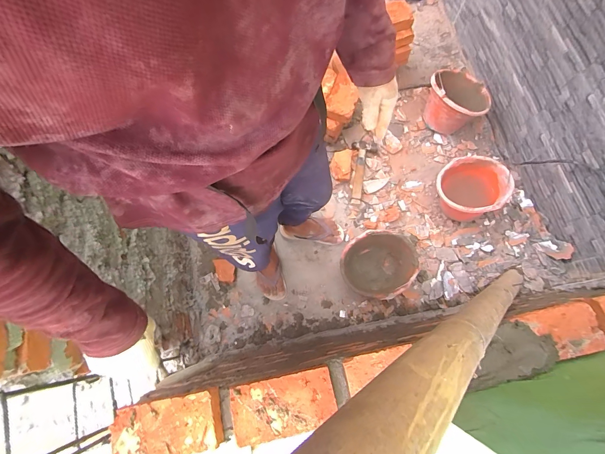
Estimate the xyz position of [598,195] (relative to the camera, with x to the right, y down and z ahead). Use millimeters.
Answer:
(919, -98, 956)

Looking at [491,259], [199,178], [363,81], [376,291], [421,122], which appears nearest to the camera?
[199,178]

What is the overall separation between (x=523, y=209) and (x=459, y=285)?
0.41 m

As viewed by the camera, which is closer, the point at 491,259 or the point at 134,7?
the point at 134,7

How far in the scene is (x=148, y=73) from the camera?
161 mm

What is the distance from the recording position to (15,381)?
45.9cm

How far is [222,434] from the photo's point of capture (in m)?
0.59

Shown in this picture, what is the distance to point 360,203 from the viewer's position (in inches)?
49.63

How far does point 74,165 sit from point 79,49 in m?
0.17

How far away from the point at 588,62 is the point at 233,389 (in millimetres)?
1311

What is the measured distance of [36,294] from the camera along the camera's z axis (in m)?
0.32

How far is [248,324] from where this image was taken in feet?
3.77

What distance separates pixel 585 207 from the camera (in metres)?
1.00

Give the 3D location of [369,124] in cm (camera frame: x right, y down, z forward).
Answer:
(12.2, -18.4, 55.5)

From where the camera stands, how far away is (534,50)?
1096 mm

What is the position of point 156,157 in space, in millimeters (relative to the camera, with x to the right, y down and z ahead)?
(-121, -58, 256)

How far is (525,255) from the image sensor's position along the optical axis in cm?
112.5

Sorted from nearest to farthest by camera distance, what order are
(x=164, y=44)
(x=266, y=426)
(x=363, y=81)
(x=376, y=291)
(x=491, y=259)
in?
(x=164, y=44), (x=363, y=81), (x=266, y=426), (x=376, y=291), (x=491, y=259)

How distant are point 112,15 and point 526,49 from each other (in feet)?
4.76

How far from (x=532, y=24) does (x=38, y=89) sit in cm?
146.9

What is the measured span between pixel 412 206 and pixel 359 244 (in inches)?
10.93

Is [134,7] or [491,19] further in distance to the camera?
[491,19]

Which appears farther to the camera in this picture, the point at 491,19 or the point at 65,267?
the point at 491,19
